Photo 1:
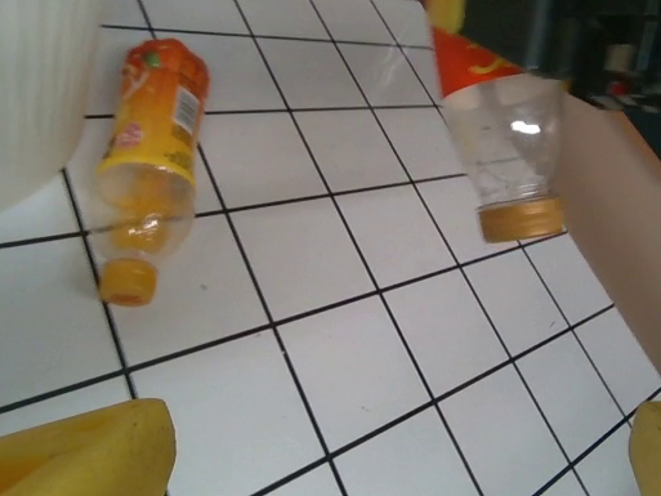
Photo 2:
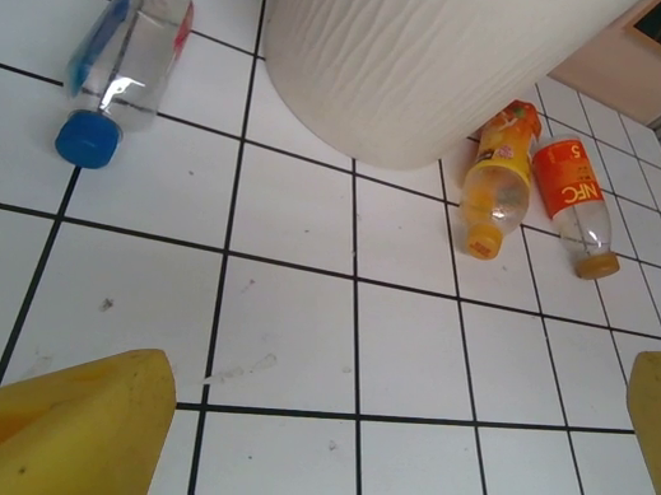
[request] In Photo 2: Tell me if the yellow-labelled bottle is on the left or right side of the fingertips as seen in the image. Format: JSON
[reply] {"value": "right"}
